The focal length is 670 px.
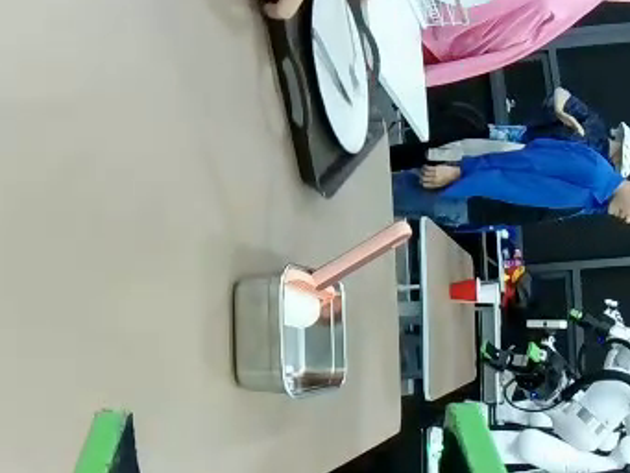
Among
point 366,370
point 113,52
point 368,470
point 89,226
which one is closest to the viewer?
point 89,226

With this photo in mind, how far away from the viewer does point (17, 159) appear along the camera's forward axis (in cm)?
37.9

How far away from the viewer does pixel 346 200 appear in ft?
3.26

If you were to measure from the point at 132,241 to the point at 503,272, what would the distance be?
13.867ft

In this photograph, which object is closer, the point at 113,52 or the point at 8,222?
the point at 8,222

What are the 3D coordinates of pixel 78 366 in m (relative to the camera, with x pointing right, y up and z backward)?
(-0.155, -0.085, -0.416)

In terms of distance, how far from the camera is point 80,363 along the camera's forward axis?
0.42m

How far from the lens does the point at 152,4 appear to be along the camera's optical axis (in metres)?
0.54

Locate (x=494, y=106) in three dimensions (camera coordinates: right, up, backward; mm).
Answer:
(1402, 1016, -5050)

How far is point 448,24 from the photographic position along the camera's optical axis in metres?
2.09

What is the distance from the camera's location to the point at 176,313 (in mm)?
536

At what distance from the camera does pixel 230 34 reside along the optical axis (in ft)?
2.22

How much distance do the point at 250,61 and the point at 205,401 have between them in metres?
0.37

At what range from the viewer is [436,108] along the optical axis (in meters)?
4.54

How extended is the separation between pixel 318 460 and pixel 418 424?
1.30 metres

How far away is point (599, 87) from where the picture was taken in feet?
15.52

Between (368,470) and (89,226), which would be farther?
(368,470)

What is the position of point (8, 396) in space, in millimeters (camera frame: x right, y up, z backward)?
(-177, -93, -353)

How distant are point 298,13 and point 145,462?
1.907ft

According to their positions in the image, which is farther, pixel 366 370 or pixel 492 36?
pixel 492 36

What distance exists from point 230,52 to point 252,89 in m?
0.06

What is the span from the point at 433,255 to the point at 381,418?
1.25 m

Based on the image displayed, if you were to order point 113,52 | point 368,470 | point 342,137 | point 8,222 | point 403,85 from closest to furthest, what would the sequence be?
point 8,222 < point 113,52 < point 342,137 < point 403,85 < point 368,470
